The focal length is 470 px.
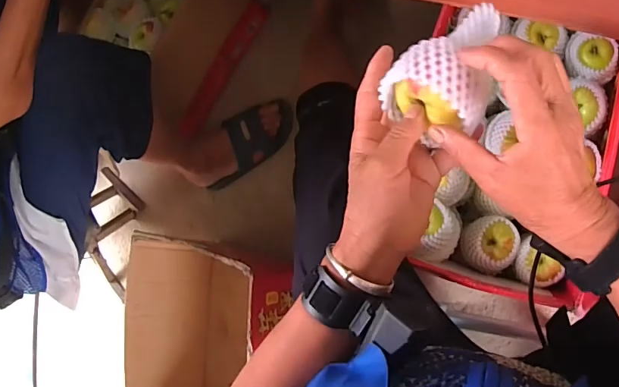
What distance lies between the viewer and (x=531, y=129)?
9.06 inches

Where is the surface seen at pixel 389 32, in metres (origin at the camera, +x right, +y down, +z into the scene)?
(0.151, -0.316, 0.871)

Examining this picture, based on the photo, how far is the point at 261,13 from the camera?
0.956 metres

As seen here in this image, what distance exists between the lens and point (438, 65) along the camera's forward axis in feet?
0.944

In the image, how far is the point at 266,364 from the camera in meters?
0.347

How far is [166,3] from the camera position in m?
0.806

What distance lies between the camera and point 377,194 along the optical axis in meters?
0.300

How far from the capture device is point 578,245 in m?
0.253

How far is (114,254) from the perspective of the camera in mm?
1098

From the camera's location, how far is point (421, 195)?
1.079ft
